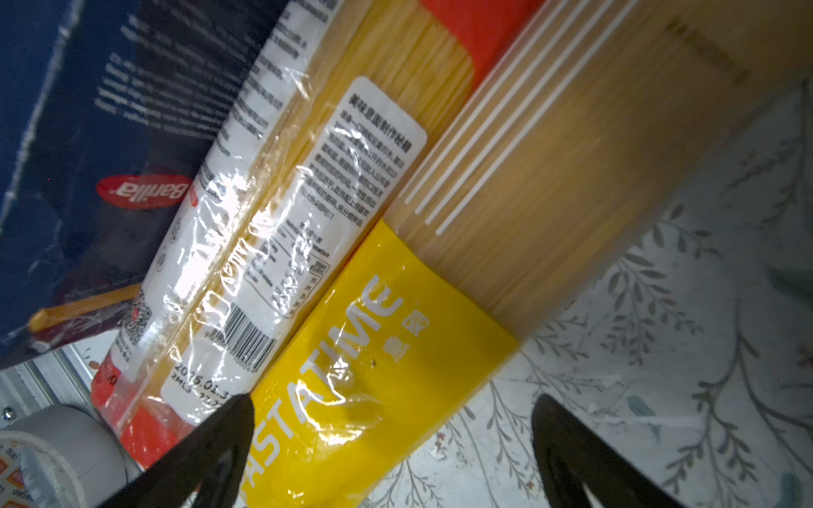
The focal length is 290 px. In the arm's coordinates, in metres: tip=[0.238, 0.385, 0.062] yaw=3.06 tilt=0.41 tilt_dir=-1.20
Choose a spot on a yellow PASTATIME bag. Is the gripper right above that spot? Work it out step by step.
Yellow PASTATIME bag: at (396, 348)
Going straight down, the gripper lands at: (399, 372)
Gap right in the image ≈ -0.001 m
Gap up in the image ≈ 0.010 m
Image right, in the arm's axes = (cos(yaw), sin(yaw)) = (cos(3.06), sin(3.06)) = (-0.997, 0.082)
Image up, in the arm's axes = (-sin(yaw), cos(yaw)) = (-0.082, -0.997)
Move = gap right × image right + gap up × image up = -0.001 × (-0.997, 0.082) + 0.010 × (-0.082, -0.997) = (0.000, -0.010) m
New position = tip + move = (0.238, 0.385) + (0.000, -0.010) = (0.238, 0.375) m
Length of the move = √(0.000² + (-0.010)²) = 0.010 m
Lined up (within 0.02 m)? 0.010 < 0.02, so yes
